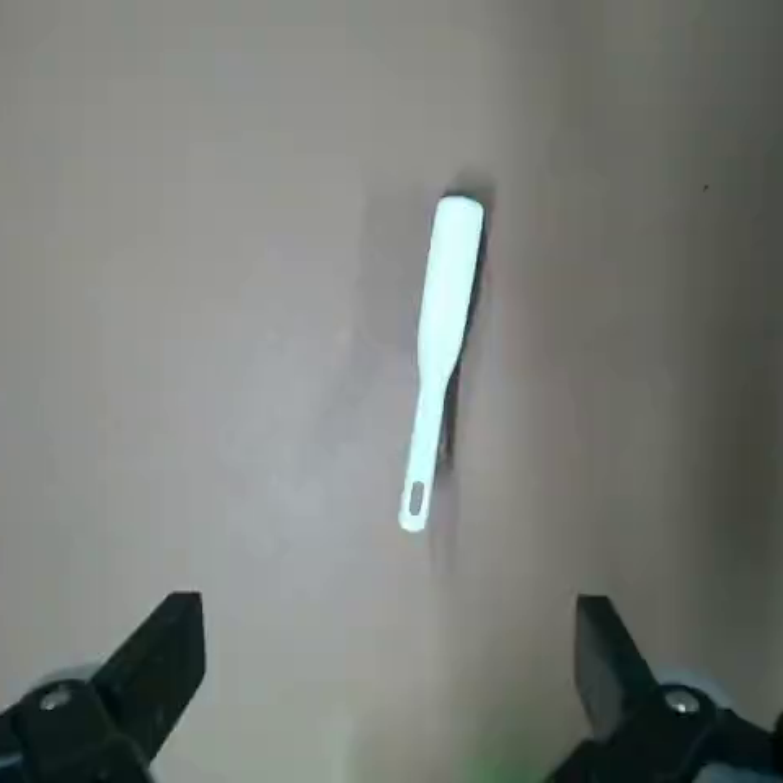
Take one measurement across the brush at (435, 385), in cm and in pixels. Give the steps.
Physical size ≈ 28.1 cm
Edges: (414, 533), (464, 192)
Size in pixels = √((464 − 414)² + (533 − 192)²) = 345 px
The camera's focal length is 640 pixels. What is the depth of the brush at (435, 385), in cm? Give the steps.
Depth = focal length × physical size ÷ size in pixels = 640 × 28.1 ÷ 345 = 52.1 cm
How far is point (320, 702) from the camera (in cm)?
64.8
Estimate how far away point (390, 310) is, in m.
0.570
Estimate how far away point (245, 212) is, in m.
0.556
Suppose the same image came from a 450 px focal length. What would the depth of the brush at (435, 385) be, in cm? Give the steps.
Depth = focal length × physical size ÷ size in pixels = 450 × 28.1 ÷ 345 = 36.7 cm
